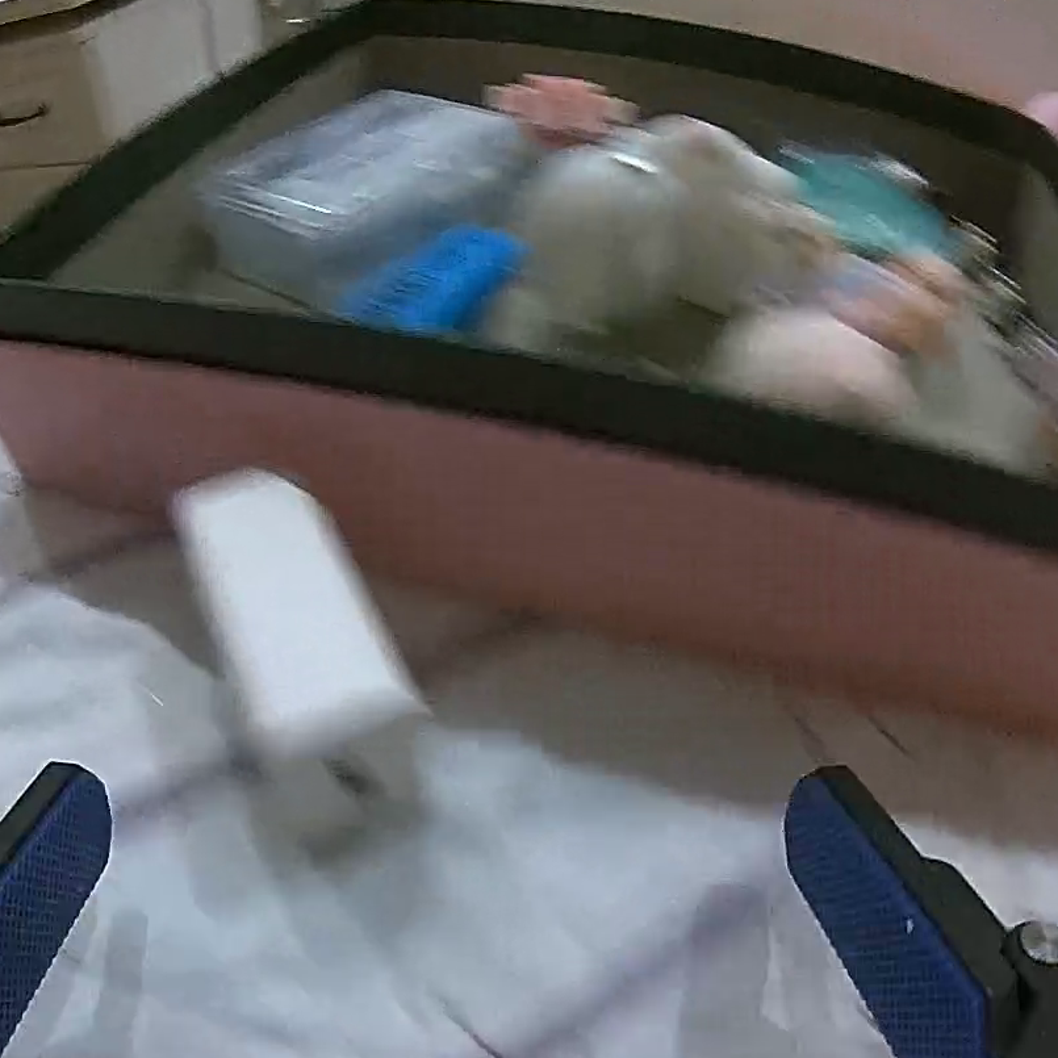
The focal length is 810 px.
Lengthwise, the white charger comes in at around 6 centimetres.
